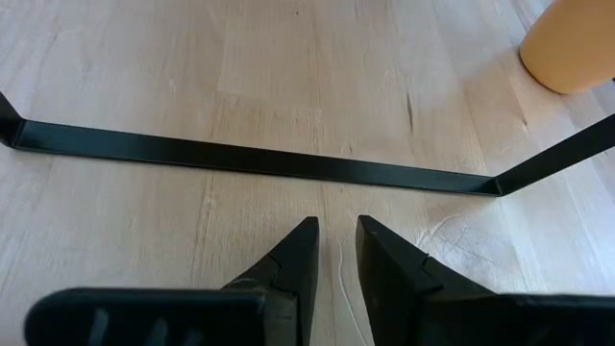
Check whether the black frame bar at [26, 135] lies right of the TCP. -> No.
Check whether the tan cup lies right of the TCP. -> Yes.
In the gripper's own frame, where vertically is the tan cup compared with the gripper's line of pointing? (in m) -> Up by 0.07 metres.
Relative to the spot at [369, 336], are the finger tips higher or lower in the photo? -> Higher.
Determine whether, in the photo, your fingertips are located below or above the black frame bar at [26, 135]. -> Below.
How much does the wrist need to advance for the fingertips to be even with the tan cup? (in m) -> 0.12 metres.
